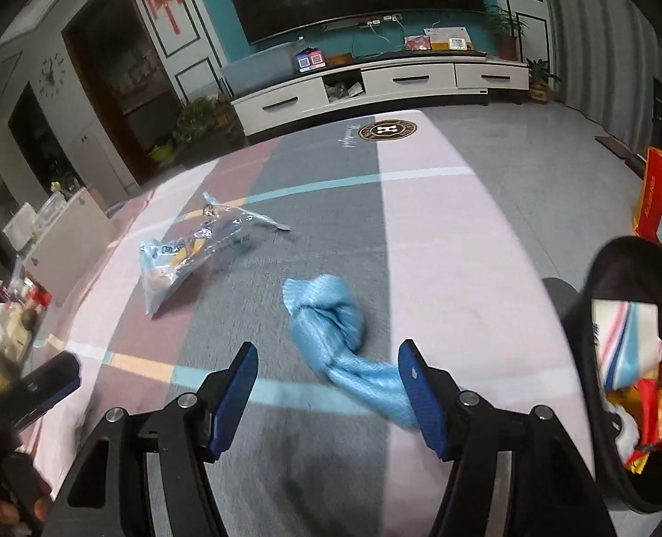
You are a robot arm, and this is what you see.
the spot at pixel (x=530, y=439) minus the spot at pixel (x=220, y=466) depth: -0.065 m
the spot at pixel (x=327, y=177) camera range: 0.286 m
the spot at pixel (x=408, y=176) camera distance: 0.251 m
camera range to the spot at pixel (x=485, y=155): 0.988 m
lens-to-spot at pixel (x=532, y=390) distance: 0.104 m
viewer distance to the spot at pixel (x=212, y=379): 0.087 m
